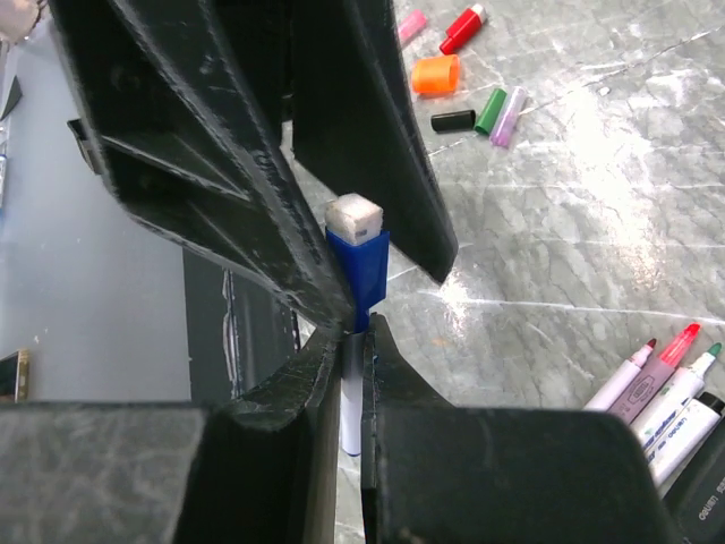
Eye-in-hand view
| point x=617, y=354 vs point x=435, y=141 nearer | point x=617, y=354 |
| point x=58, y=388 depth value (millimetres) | 485 |
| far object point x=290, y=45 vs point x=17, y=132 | point x=17, y=132 |
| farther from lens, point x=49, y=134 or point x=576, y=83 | point x=49, y=134 |
